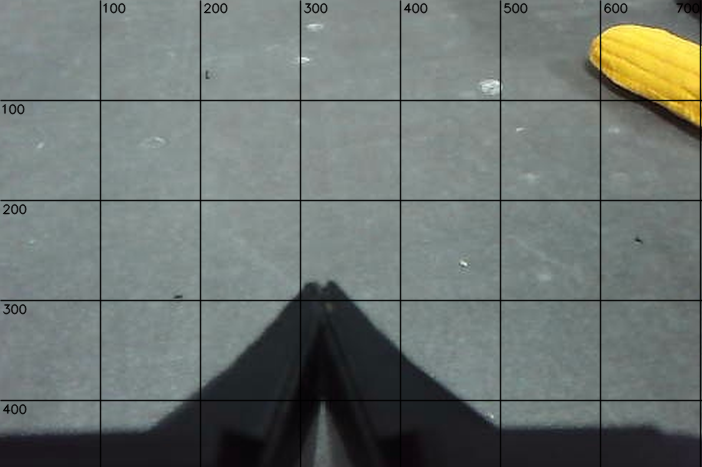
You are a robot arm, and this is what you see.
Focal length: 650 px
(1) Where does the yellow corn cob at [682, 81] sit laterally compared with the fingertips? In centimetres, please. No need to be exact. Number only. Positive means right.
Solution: +21
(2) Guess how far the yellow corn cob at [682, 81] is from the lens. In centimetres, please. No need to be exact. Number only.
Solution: 38
